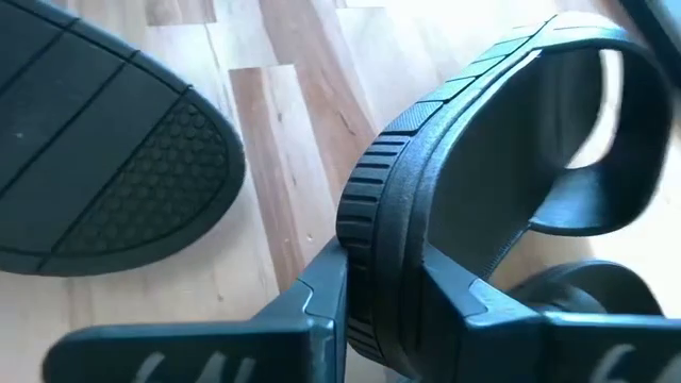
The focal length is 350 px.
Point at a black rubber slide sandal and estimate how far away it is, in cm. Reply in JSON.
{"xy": [123, 164], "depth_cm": 14.7}
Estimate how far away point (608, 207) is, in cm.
18.3
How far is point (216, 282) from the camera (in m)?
0.182
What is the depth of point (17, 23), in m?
0.132
